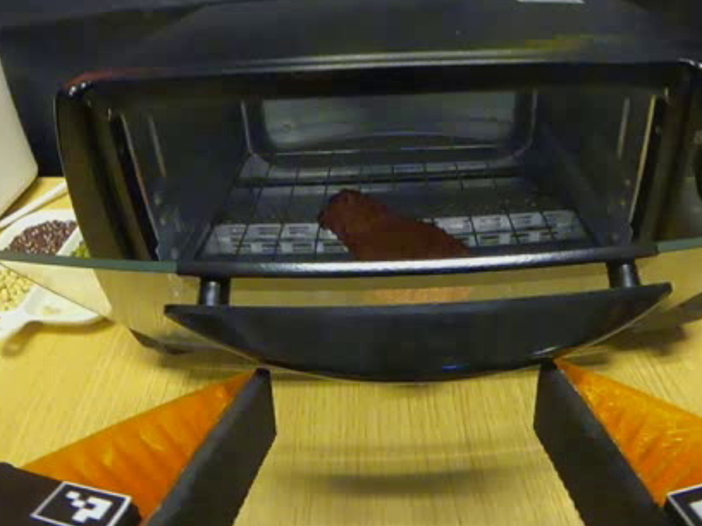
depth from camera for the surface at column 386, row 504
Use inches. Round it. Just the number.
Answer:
9
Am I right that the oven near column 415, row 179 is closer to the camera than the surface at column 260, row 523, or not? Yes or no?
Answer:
no
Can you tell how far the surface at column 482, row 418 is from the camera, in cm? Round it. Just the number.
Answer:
27
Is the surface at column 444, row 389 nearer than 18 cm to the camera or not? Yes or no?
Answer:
no
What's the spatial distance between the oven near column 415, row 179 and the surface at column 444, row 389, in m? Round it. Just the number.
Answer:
0.17
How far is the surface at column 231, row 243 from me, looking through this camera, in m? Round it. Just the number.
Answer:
0.33
